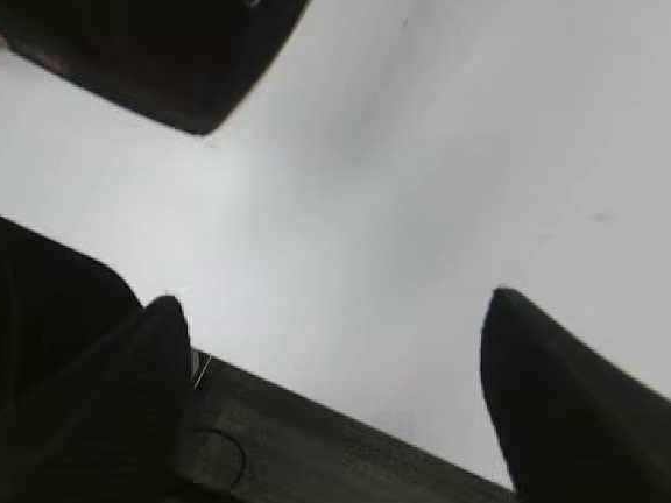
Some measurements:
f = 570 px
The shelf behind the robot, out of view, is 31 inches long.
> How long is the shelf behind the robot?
The shelf behind the robot is 31 inches long.
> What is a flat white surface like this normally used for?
Putting things on
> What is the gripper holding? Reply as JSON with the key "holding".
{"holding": null}
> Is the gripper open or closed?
The gripper is open.
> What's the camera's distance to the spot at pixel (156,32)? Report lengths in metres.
0.320 m.
